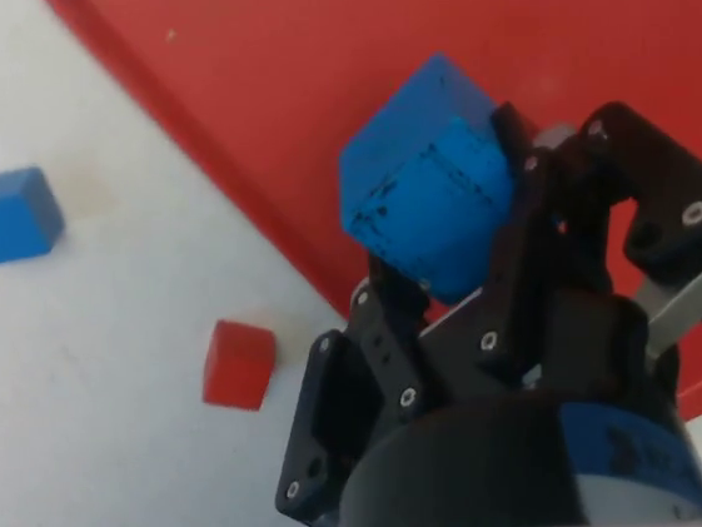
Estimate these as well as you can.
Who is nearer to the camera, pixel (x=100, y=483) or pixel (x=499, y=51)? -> Pixel (x=499, y=51)
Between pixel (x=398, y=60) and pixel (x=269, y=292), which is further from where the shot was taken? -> Pixel (x=269, y=292)
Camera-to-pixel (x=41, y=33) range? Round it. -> About 30 centimeters
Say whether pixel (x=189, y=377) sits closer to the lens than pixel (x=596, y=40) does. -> No
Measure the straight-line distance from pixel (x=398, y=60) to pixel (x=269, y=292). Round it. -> About 13 centimeters
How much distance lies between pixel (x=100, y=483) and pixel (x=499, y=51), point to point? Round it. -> About 30 centimeters
